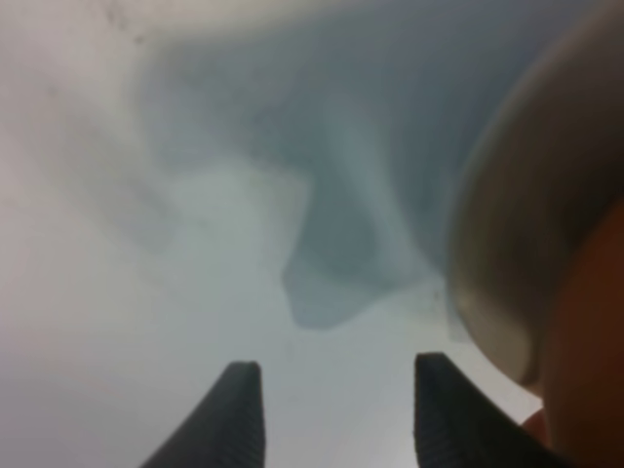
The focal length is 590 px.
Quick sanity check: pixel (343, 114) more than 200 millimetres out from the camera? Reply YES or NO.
NO
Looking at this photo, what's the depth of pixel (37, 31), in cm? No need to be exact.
10 centimetres
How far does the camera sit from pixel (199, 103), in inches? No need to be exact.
4 inches
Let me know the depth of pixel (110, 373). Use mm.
157 millimetres
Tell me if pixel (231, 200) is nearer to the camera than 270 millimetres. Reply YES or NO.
YES
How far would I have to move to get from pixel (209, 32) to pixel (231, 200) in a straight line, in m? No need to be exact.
0.03 metres
